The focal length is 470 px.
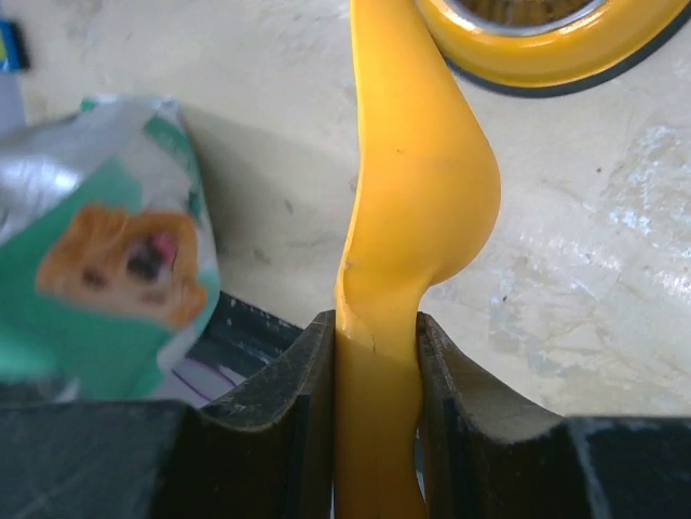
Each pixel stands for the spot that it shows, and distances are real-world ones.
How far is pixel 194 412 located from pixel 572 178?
354mm

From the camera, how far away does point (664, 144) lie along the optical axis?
0.298m

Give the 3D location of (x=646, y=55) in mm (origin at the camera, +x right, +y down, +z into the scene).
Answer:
(193, -131, 285)

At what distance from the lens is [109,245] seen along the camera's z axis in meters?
0.346

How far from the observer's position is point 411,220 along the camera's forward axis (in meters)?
0.118

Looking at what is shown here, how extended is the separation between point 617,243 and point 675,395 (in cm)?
13.6

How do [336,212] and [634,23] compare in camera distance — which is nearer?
[634,23]

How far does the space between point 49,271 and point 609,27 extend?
37.9cm

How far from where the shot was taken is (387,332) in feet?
0.390

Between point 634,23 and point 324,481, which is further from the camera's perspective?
point 634,23

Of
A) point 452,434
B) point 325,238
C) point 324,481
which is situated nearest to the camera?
point 452,434

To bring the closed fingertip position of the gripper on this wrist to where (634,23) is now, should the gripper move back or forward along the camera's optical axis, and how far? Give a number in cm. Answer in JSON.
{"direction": "forward", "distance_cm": 11.7}

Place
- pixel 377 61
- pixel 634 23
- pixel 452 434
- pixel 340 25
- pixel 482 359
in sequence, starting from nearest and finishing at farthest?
1. pixel 452 434
2. pixel 377 61
3. pixel 634 23
4. pixel 340 25
5. pixel 482 359

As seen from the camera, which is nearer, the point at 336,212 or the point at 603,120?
the point at 603,120

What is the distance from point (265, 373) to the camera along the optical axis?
9.5 cm

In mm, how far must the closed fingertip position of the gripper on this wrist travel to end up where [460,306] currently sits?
292

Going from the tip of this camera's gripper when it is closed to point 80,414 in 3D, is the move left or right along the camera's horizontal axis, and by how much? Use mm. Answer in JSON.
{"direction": "left", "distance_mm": 29}

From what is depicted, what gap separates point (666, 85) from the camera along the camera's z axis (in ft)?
0.939

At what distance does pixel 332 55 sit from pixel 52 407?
16.08 inches

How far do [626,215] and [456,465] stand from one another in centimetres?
32.9

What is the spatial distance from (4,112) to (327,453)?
30.76 inches

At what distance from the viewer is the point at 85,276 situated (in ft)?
1.090

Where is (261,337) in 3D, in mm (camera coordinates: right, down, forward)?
(-100, 95, 575)

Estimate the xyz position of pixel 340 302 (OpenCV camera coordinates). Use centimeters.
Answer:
(-0.1, 1.1, 12.1)

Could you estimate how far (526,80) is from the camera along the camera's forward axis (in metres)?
0.321

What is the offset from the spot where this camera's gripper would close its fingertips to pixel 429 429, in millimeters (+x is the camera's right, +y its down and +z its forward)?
(8, 8, -51)

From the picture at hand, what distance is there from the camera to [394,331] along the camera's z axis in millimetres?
119
